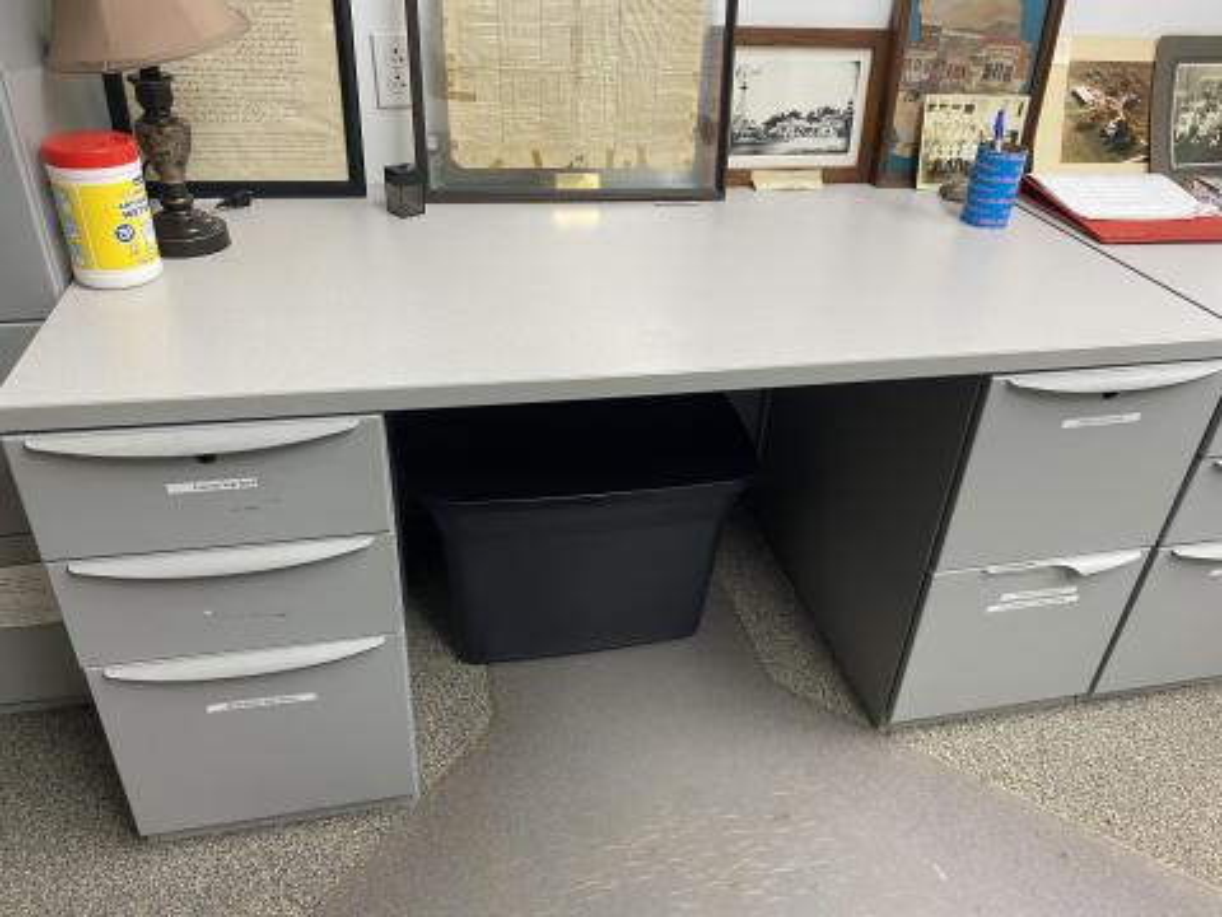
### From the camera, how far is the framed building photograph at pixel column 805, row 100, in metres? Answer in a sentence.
The camera sees the framed building photograph at pixel column 805, row 100 at a depth of 2.14 m.

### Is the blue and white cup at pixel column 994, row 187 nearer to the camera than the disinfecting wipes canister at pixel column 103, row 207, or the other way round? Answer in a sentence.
Of the two, the disinfecting wipes canister at pixel column 103, row 207 and the blue and white cup at pixel column 994, row 187, the one nearest the camera is the disinfecting wipes canister.

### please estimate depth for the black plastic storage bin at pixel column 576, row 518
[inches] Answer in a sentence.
From where the picture was taken, the black plastic storage bin at pixel column 576, row 518 is about 80 in away.

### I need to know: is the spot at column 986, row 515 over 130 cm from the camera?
Yes.

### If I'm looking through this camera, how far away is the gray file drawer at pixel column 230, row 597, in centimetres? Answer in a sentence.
In this image, the depth of the gray file drawer at pixel column 230, row 597 is roughly 167 cm.

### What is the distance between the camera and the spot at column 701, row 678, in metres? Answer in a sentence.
From the lens, the spot at column 701, row 678 is about 2.18 m away.

